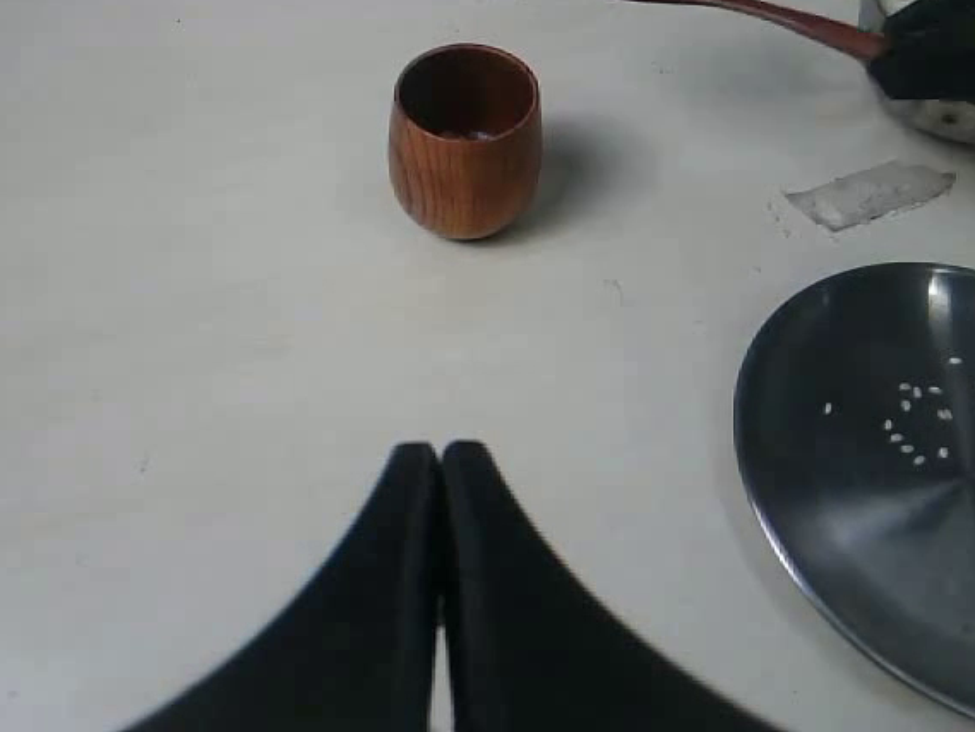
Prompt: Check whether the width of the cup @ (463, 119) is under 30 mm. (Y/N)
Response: N

